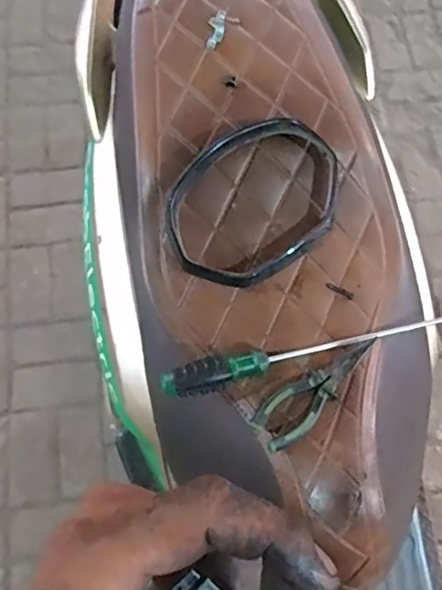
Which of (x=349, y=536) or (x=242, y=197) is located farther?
(x=242, y=197)

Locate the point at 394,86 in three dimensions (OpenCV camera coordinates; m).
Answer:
(0.525, -0.626, 1.676)

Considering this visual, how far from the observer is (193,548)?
0.490ft

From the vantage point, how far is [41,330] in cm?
140.6

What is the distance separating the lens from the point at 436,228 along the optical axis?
1485 millimetres

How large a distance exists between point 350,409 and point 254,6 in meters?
0.474

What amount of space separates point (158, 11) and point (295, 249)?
0.323 m

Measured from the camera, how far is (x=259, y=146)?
606mm

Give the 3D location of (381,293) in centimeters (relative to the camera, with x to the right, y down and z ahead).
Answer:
(17.8, -0.1, 60.9)

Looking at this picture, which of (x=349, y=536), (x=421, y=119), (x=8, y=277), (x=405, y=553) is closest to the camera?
(x=349, y=536)

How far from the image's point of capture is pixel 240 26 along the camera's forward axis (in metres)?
0.639

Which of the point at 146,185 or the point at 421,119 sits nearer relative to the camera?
the point at 146,185

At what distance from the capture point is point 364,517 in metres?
0.532

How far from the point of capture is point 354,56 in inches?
28.01

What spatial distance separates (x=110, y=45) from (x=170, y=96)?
0.150 meters

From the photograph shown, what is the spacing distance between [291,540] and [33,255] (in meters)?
1.444

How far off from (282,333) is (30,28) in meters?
1.577

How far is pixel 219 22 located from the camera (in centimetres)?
63.4

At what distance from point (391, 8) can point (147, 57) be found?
56.33 inches

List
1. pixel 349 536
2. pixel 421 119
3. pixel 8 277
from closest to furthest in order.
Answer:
pixel 349 536 → pixel 8 277 → pixel 421 119

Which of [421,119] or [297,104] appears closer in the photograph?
[297,104]

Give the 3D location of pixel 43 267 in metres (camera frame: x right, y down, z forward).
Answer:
(-0.455, -0.070, 1.466)

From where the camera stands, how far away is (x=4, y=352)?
1.391 metres
